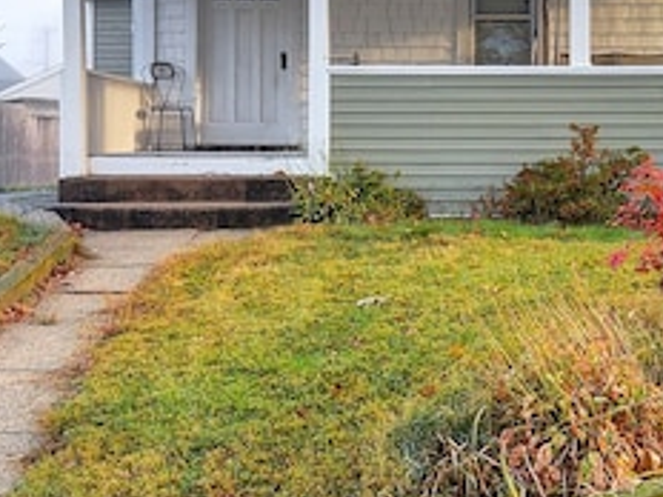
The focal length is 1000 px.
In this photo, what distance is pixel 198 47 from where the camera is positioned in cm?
1120

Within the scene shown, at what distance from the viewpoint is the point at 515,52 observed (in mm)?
10904

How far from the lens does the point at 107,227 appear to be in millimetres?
8745

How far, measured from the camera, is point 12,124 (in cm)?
2014

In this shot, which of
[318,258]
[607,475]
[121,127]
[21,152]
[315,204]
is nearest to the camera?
[607,475]

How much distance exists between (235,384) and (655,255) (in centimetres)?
185

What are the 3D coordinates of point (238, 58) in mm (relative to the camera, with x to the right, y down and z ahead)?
(-1029, -2160, 11284)

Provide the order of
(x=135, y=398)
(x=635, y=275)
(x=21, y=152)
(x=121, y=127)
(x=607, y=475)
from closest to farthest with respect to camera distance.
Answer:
(x=607, y=475), (x=135, y=398), (x=635, y=275), (x=121, y=127), (x=21, y=152)

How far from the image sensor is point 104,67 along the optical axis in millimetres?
15032

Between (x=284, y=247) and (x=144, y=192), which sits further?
(x=144, y=192)

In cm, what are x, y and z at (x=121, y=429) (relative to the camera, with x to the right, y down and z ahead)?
(-79, 68, 401)

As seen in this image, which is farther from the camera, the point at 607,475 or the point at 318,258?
the point at 318,258

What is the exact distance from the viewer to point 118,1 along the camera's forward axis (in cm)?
1461

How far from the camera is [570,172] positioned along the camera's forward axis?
8386 millimetres

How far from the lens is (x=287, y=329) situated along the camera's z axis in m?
5.01

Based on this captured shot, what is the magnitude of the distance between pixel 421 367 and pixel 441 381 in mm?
239

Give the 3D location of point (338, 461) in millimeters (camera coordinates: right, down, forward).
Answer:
(35, 727, 3542)

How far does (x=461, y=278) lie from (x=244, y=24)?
6.28 metres

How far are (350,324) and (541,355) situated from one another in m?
1.70

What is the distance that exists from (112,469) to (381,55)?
798 centimetres

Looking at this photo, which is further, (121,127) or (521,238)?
(121,127)

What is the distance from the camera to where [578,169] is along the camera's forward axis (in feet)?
27.6

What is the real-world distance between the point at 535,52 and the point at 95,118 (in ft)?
15.3
